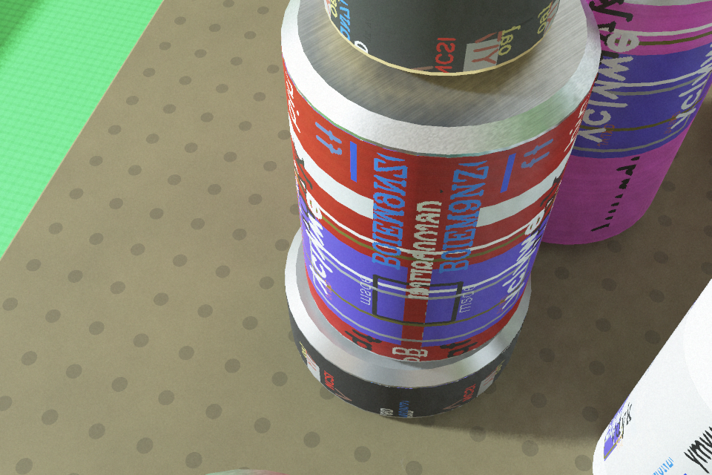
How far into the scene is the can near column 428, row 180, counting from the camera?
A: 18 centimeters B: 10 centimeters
A
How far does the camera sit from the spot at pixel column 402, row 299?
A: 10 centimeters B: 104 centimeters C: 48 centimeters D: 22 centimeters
D
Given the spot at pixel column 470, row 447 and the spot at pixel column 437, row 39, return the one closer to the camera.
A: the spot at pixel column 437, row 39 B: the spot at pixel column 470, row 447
A
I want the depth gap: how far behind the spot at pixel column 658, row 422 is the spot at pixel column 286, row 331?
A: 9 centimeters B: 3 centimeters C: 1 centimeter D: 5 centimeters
A
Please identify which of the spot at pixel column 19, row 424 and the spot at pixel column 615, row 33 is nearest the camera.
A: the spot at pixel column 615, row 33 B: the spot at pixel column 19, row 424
A
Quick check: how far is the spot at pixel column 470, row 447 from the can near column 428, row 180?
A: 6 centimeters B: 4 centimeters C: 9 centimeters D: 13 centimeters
D
